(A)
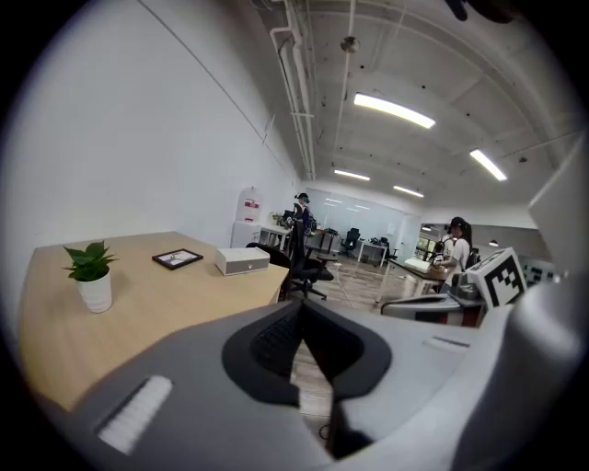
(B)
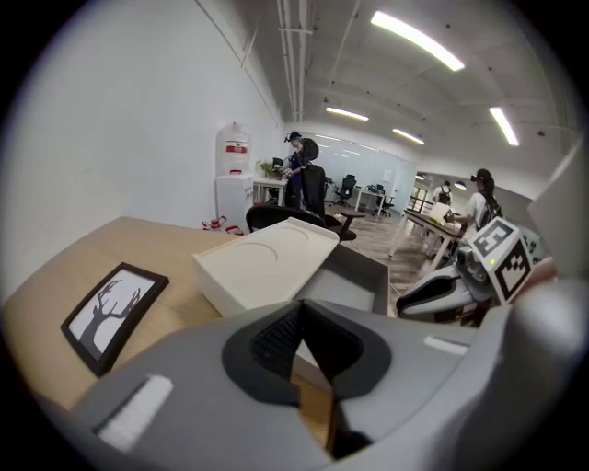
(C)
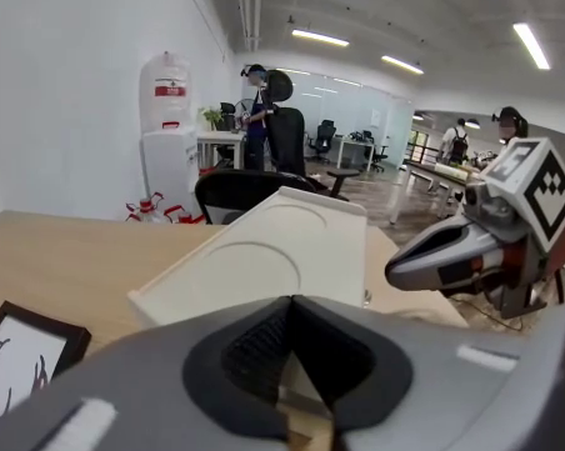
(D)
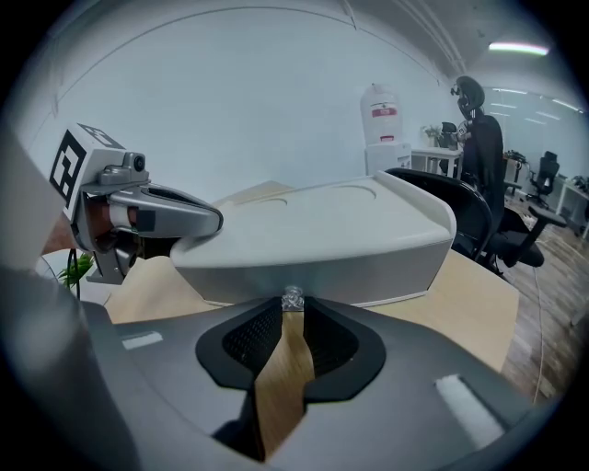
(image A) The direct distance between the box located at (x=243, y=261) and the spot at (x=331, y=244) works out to 4.6 metres.
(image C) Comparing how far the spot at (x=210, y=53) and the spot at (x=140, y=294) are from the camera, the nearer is the spot at (x=140, y=294).
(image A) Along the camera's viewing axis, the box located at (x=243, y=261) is 0.6 metres out.
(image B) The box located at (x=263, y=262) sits 0.2 metres from the camera.
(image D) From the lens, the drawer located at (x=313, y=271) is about 0.1 metres away.
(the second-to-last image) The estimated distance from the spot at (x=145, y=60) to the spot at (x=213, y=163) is 2.3 metres.
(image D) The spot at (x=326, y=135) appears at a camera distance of 0.9 metres.
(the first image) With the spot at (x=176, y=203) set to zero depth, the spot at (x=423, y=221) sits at 3.7 metres.
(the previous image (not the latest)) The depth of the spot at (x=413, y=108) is 4.2 metres.
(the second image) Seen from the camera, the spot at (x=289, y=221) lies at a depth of 0.3 metres.
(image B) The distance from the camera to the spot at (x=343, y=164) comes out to 4.3 metres.
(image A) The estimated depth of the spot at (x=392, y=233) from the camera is 4.8 metres.
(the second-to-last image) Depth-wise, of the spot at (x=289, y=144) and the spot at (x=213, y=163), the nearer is the spot at (x=289, y=144).
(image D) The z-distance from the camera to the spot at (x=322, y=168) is 1.0 metres.
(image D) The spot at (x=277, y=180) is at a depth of 0.9 metres.
